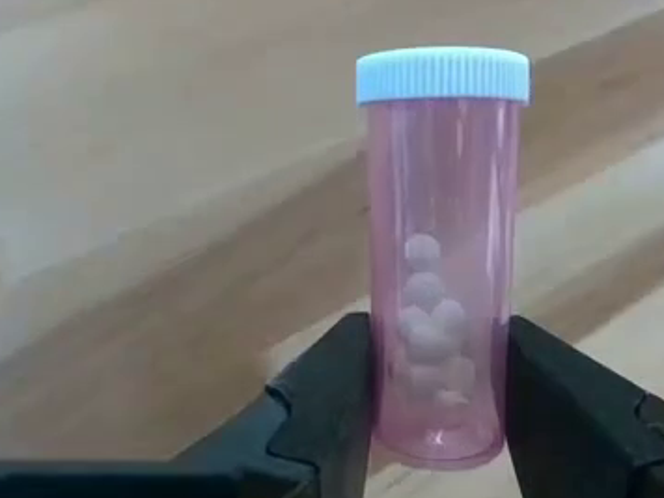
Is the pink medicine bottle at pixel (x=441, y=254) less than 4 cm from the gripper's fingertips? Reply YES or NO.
YES

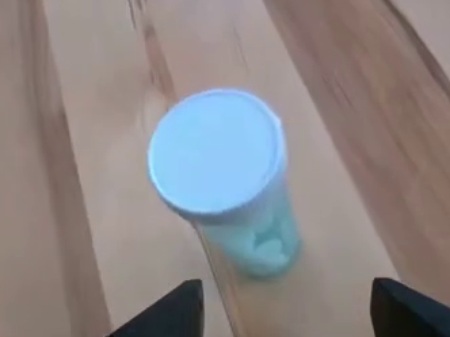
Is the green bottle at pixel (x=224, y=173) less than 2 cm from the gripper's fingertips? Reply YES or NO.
NO

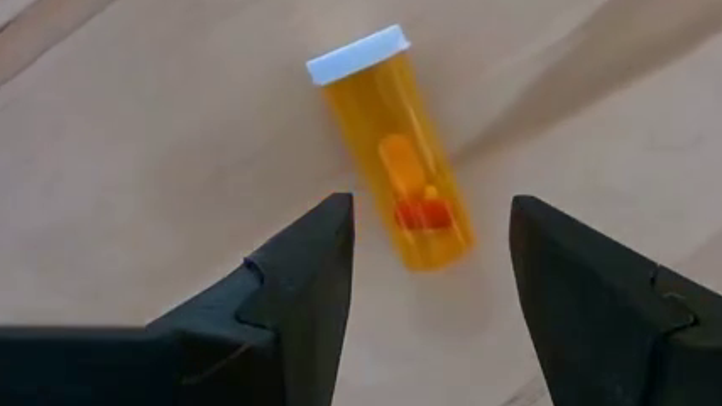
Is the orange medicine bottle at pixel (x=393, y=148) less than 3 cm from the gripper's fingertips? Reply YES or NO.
NO

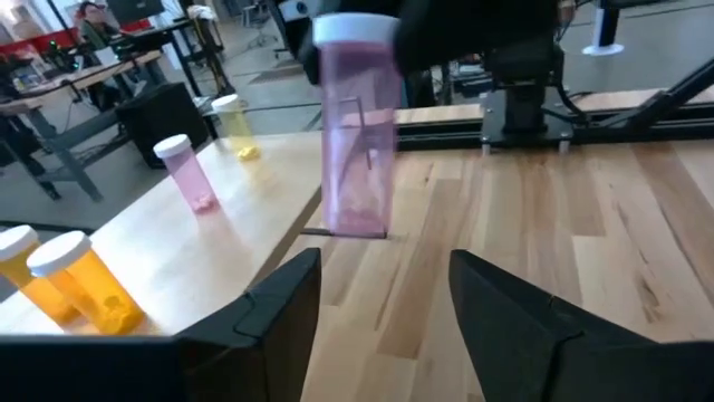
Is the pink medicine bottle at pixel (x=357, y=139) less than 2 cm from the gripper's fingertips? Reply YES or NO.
NO

